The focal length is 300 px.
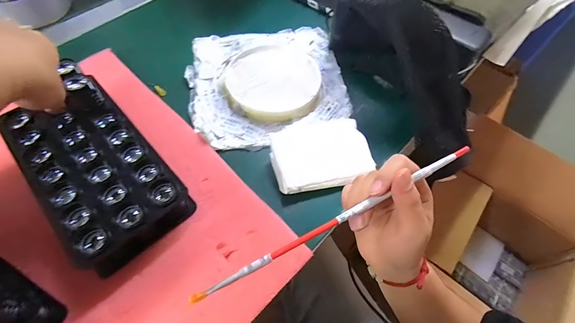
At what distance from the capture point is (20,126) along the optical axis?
295 millimetres

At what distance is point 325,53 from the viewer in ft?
1.40

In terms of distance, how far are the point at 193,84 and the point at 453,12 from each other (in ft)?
1.19

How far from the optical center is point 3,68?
0.18 m

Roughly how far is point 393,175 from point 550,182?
818 mm

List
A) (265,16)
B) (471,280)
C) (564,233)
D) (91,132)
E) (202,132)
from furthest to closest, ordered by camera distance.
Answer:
(471,280) > (564,233) > (265,16) > (202,132) > (91,132)

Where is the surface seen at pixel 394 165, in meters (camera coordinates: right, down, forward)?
(0.086, 0.003, 0.240)

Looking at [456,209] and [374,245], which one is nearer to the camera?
[374,245]

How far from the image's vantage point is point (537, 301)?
0.85m

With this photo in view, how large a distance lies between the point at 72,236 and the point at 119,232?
33mm

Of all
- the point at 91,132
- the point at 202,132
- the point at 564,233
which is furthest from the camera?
the point at 564,233

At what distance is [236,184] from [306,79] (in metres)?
0.17

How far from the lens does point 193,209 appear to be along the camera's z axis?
0.958ft

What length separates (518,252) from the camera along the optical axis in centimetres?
91.6

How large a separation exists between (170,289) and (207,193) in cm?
9.3

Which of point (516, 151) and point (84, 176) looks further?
point (516, 151)

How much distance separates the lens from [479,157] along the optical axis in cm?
86.0

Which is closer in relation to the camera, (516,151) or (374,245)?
(374,245)

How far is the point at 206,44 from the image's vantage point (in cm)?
41.8

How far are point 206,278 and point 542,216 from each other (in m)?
0.93

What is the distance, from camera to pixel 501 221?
90.3 cm

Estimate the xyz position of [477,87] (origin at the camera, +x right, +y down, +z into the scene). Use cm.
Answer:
(72.7, -28.5, 114.6)

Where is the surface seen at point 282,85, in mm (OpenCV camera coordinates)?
(-7, -97, 382)
